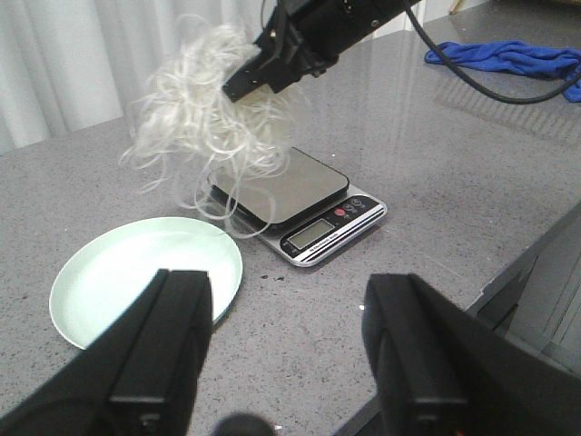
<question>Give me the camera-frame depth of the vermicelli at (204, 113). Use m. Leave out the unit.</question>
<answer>0.365</answer>
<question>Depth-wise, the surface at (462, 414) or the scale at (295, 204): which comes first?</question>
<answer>surface at (462, 414)</answer>
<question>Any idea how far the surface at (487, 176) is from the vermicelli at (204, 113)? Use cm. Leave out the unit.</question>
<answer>42.3</answer>
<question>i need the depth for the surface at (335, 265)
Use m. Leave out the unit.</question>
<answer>0.479</answer>
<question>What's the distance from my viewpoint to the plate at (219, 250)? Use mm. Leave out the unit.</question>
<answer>484</answer>
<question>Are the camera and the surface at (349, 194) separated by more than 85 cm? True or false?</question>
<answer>False</answer>
